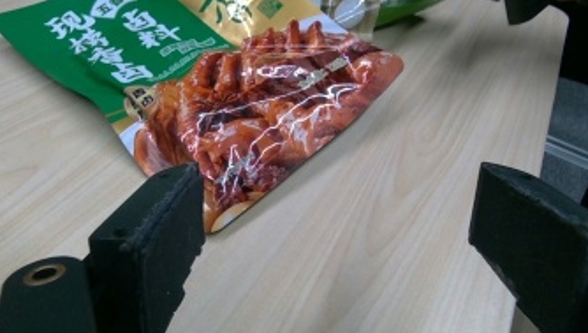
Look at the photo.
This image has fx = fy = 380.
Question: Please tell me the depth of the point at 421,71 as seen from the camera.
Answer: About 29.6 centimeters

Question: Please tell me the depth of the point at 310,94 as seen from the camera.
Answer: About 22.6 centimeters

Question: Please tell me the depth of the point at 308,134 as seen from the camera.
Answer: About 21.5 centimeters

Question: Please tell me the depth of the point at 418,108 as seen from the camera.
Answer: About 26.4 centimeters

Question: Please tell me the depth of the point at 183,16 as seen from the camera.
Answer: About 27.2 centimeters

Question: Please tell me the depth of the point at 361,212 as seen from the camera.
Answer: About 20.0 centimeters

